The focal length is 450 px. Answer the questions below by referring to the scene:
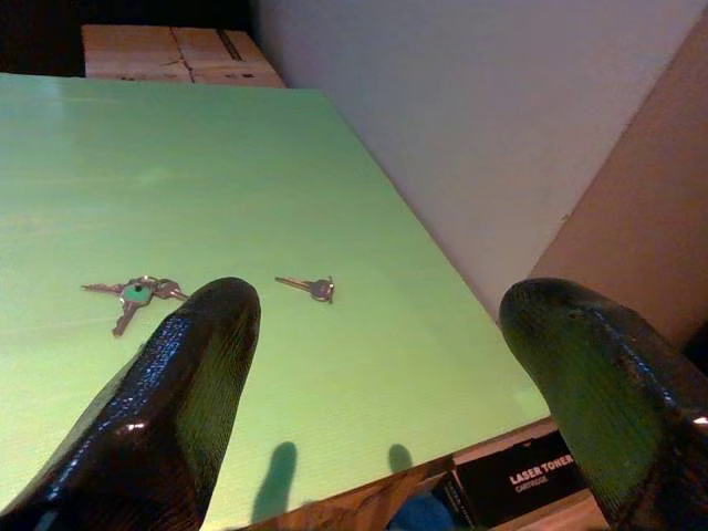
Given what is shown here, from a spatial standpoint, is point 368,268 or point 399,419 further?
point 368,268

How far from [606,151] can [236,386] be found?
0.307 metres

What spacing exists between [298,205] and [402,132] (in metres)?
0.151

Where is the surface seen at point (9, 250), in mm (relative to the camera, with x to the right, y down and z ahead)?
(-280, -11, 362)

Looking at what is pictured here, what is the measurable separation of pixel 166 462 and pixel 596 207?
14.12 inches

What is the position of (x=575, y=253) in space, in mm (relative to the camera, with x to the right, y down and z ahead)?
(190, -8, 383)

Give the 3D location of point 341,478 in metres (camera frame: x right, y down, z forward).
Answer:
(-0.009, 0.135, 0.282)

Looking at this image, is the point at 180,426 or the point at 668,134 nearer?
the point at 180,426

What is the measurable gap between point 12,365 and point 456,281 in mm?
360

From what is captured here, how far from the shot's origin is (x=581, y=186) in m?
0.323

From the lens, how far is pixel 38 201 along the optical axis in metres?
0.409

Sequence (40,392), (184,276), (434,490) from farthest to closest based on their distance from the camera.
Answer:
(434,490)
(184,276)
(40,392)

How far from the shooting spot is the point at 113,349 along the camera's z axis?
0.317m

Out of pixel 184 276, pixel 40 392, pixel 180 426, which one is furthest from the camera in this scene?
pixel 184 276

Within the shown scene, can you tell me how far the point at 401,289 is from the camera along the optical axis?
417 mm

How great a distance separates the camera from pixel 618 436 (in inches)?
2.69

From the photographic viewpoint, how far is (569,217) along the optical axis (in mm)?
339

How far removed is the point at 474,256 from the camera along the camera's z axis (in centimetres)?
43.8

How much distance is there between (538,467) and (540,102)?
0.651 metres

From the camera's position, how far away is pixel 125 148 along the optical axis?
0.496 metres

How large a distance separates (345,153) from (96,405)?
548 mm

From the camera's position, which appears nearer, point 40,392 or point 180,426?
point 180,426

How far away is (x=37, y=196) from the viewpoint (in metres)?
0.414
